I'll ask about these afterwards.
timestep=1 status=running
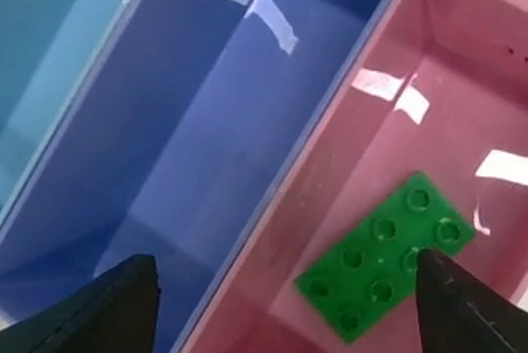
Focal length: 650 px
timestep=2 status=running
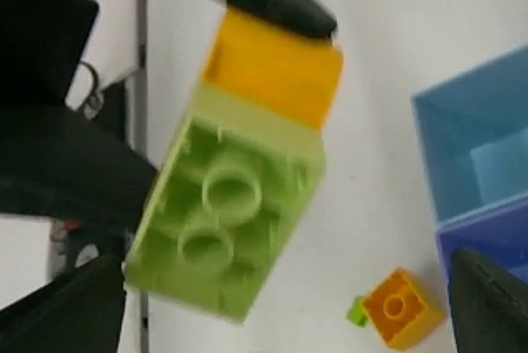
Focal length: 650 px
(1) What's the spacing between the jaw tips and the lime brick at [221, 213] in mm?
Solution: I'd put it at 19mm.
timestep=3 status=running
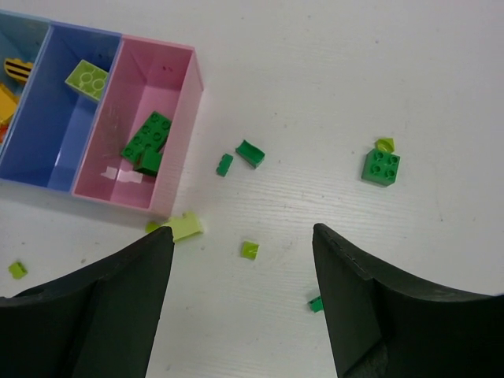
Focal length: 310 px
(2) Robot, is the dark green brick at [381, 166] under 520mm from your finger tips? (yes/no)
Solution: Yes
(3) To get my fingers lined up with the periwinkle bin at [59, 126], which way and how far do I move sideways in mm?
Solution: 212mm to the left, roughly.
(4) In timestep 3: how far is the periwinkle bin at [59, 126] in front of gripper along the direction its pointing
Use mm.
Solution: Close to 198mm.
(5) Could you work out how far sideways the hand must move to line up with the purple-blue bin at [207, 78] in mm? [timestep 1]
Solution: For the purple-blue bin at [207, 78]: 37mm to the left.
